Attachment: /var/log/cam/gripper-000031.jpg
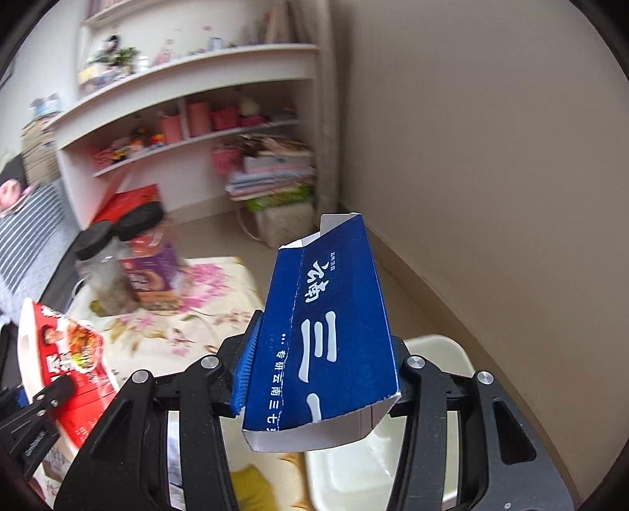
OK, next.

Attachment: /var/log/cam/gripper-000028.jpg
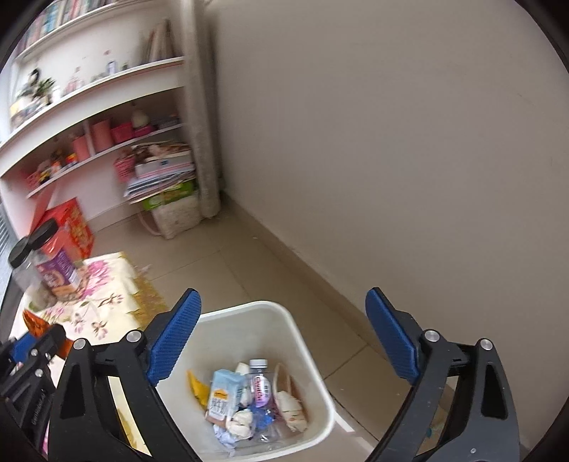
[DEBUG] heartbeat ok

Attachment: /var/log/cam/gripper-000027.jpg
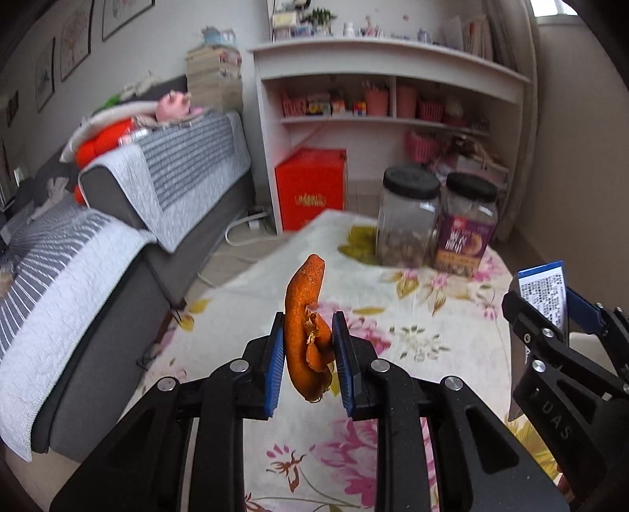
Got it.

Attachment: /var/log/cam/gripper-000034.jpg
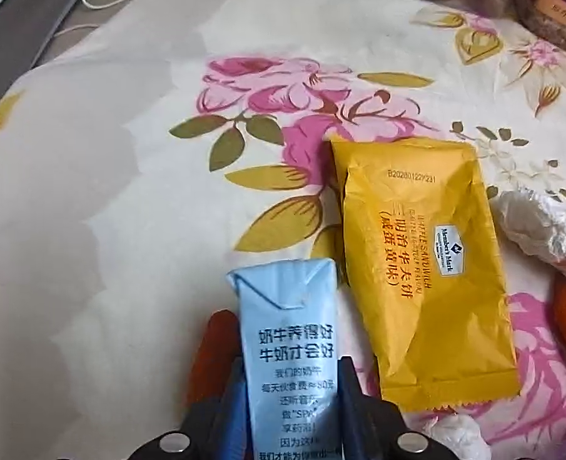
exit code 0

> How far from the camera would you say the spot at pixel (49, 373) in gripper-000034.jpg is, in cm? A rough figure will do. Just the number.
15
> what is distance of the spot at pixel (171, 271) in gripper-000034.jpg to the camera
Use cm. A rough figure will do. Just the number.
17
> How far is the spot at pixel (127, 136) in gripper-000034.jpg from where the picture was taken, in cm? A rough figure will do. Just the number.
20
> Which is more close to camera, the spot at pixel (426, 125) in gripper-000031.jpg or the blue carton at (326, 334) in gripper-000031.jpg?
blue carton at (326, 334) in gripper-000031.jpg
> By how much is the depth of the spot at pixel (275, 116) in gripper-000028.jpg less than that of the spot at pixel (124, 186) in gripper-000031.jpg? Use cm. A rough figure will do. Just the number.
40
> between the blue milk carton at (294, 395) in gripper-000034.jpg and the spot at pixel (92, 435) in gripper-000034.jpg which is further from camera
spot at pixel (92, 435) in gripper-000034.jpg
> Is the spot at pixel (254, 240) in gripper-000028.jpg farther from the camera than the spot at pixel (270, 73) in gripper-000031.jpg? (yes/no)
Yes.
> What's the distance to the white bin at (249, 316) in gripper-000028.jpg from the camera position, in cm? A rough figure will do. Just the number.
33
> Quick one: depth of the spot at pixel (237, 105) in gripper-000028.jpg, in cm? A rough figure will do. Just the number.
66
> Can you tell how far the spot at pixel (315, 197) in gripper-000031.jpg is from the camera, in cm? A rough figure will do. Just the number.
93
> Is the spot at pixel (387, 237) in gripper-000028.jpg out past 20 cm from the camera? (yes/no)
Yes.
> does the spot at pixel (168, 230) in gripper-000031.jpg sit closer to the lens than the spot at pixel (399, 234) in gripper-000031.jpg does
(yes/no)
Yes.
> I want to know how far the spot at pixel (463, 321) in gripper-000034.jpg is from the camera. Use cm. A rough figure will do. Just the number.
14
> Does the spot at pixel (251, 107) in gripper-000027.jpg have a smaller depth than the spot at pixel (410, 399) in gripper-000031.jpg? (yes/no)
No.
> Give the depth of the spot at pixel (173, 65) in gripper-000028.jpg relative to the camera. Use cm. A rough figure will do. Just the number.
56
